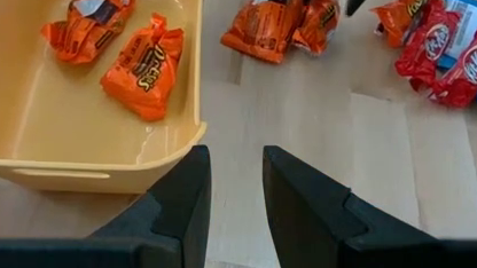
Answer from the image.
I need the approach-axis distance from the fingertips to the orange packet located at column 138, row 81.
14.8 cm.

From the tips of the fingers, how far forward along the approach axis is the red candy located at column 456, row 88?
16.9 cm.

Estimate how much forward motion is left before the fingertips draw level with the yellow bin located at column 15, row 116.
13.9 cm.

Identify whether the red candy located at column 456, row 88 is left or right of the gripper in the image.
Right.

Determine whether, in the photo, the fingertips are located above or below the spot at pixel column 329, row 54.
Below.

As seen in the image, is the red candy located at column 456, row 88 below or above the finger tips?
Above.

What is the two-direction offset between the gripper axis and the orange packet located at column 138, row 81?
5.6 cm to the left / 2.3 cm down.

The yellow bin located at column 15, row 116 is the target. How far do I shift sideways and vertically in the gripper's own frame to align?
14.1 cm to the left / 4.5 cm down.

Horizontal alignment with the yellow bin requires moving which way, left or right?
Left.

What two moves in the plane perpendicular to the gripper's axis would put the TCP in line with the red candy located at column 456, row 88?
18.1 cm to the right / 3.4 cm down.

